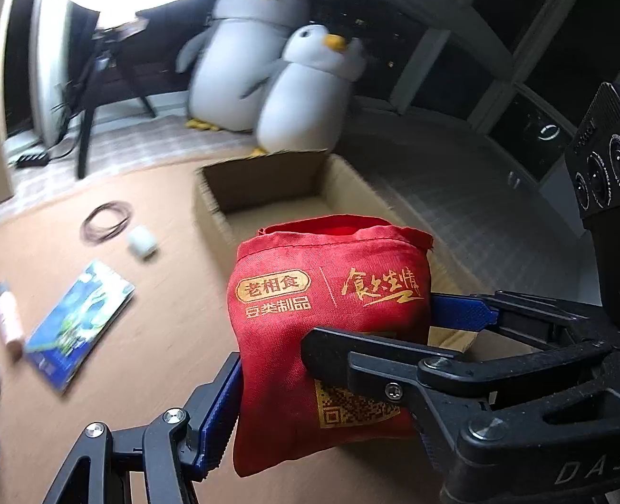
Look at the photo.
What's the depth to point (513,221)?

61.0 cm.

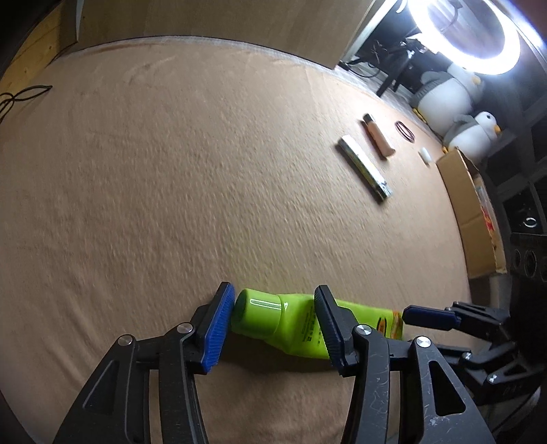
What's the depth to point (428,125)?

42.9 cm.

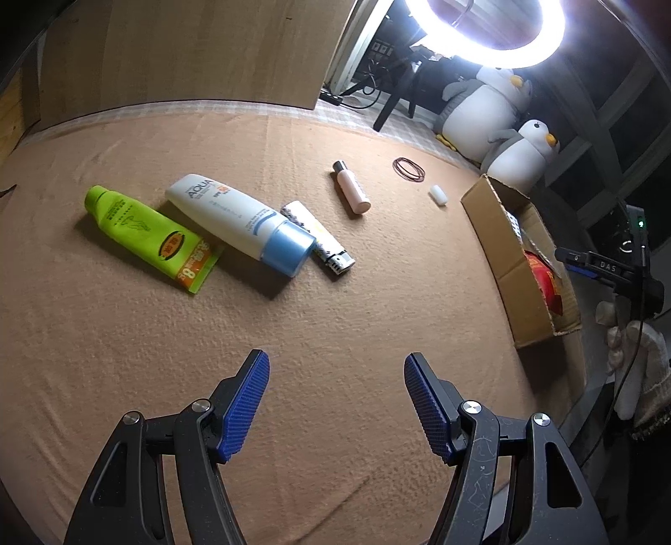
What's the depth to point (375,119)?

41.5 cm.

